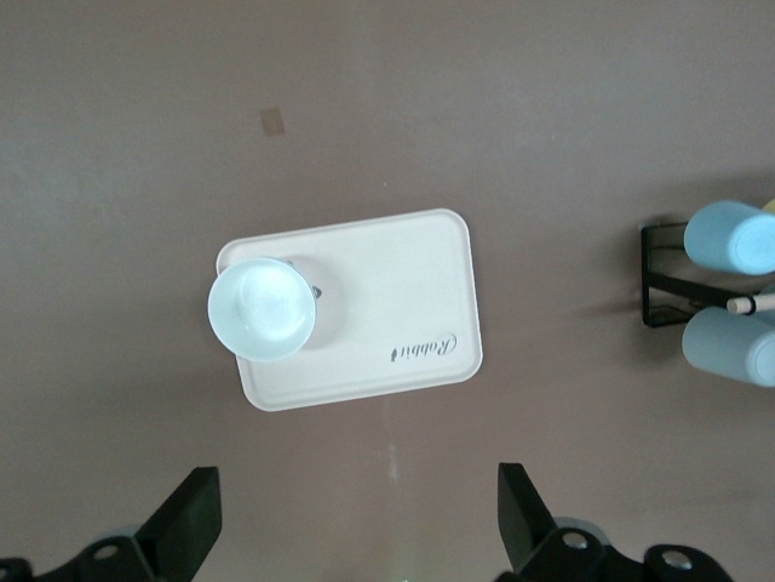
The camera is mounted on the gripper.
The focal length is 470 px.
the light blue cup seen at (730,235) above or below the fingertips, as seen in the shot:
above
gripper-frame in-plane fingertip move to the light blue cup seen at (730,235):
33 cm to the right, then 9 cm up
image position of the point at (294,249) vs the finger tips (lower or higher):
higher
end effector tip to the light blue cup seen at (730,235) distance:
45 cm
